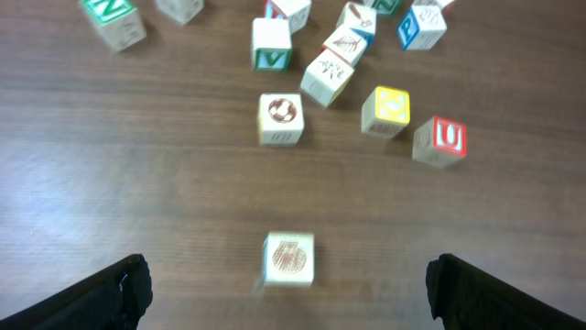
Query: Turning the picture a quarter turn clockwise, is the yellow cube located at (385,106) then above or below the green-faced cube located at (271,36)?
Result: below
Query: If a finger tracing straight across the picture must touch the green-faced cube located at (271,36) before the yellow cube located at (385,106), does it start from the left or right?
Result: left
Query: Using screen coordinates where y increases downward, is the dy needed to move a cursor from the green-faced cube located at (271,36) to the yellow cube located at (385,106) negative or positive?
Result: positive
